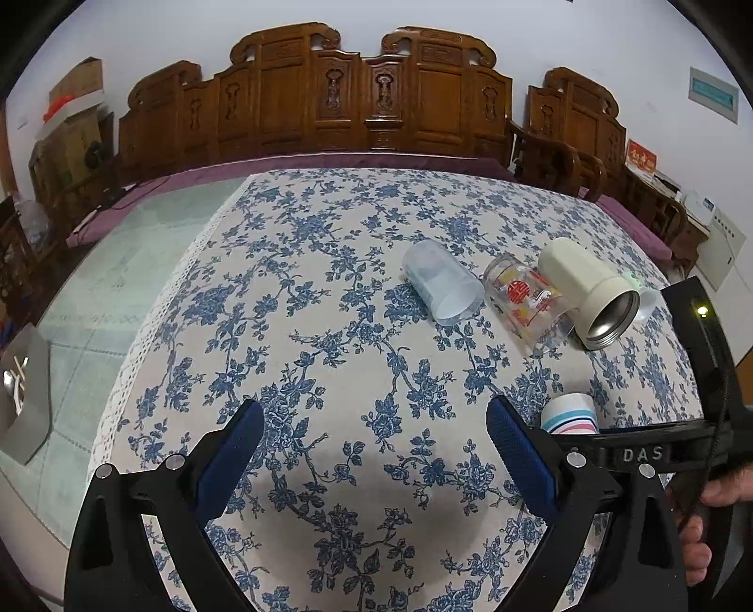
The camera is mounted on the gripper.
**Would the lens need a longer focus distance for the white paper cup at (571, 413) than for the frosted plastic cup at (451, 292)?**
no

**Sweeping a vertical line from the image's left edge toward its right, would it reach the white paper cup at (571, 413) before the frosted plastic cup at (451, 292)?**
no

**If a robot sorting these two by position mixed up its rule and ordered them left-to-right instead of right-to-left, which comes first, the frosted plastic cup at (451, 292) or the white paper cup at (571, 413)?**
the frosted plastic cup

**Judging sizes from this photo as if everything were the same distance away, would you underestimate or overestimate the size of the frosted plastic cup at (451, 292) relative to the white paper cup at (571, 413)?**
underestimate

